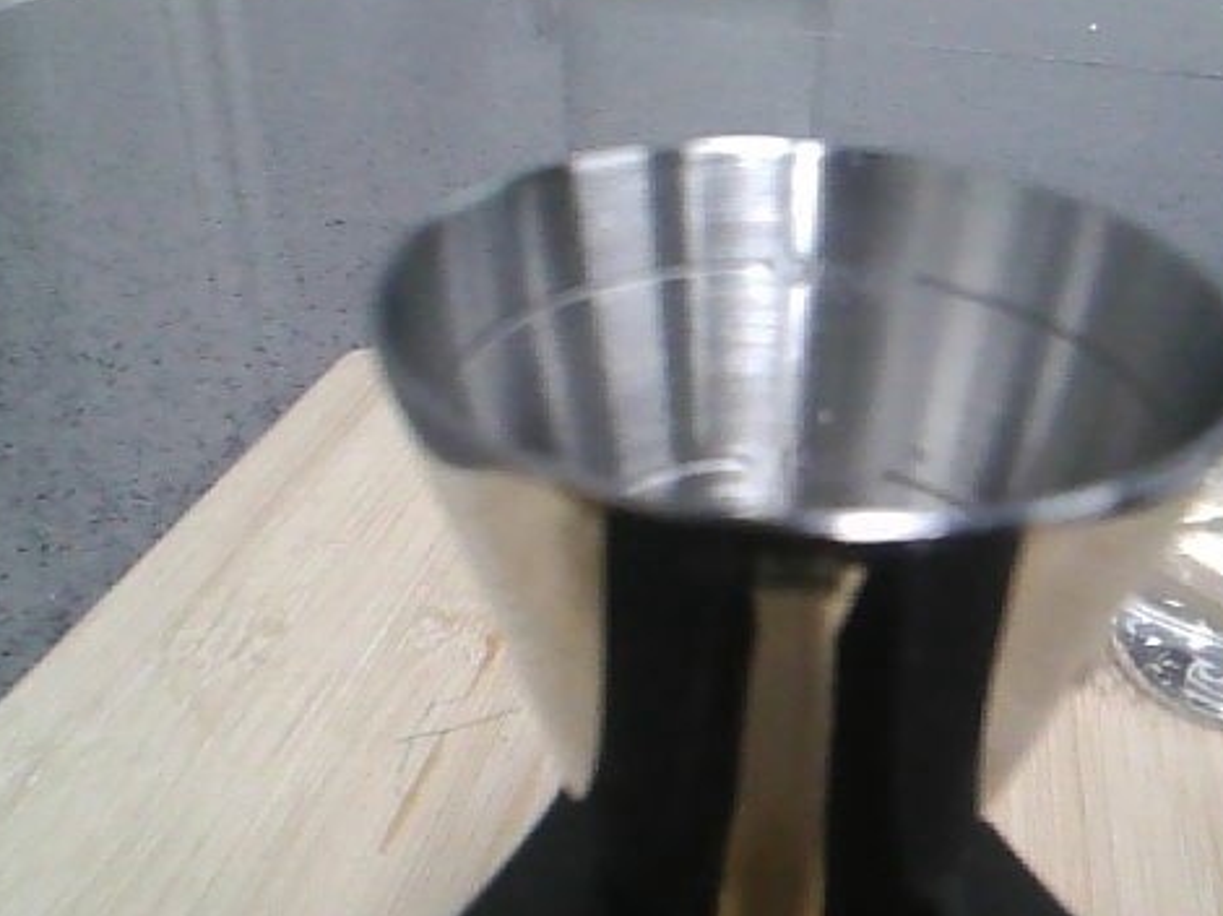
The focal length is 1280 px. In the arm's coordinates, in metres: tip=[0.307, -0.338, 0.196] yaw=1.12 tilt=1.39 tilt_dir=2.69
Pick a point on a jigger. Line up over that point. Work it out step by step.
Jigger: pixel (818, 438)
Where the gripper would land: (759, 814)
Error right in the picture ≈ 0.003 m
Error up in the picture ≈ -0.006 m (measured in the arm's xy plane; from this camera angle, the point appears above the landing spot)
Picture right, in the arm's axes = (cos(yaw), sin(yaw)) = (cos(1.12), sin(1.12)) = (0.436, 0.900)
Picture up, in the arm's axes = (-sin(yaw), cos(yaw)) = (-0.900, 0.436)
Move = error right × picture right + error up × picture up = 0.003 × (0.436, 0.900) + (-0.006) × (-0.900, 0.436) = (0.007, 0.000) m
Goal = tip + move = (0.307, -0.338) + (0.007, 0.000) = (0.314, -0.338) m
Distance to move = √(0.007² + 0.000²) = 0.007 m
Lined up before the move (within 0.02 m)? 0.007 < 0.02, so yes
